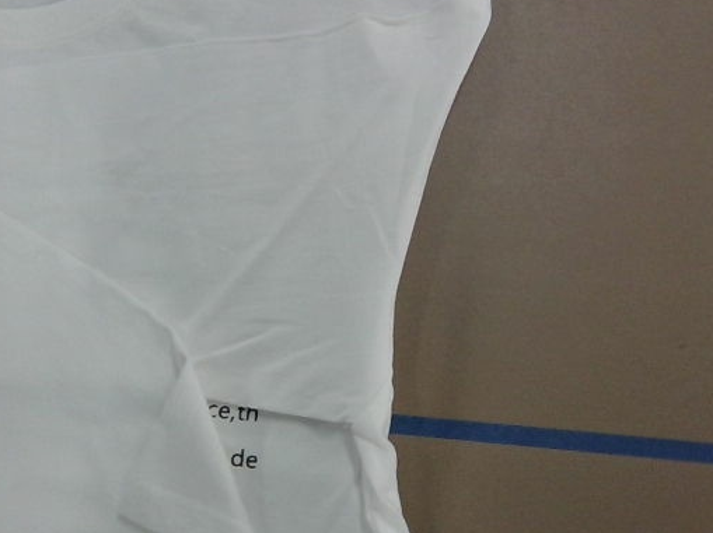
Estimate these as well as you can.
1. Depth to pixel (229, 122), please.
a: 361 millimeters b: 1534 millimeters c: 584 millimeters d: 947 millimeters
a: 361 millimeters
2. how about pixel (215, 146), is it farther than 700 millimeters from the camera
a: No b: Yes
a: No
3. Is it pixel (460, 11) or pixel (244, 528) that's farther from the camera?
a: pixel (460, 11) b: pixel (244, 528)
a: pixel (460, 11)
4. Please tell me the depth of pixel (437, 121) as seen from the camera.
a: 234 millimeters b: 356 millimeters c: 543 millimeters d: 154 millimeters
b: 356 millimeters
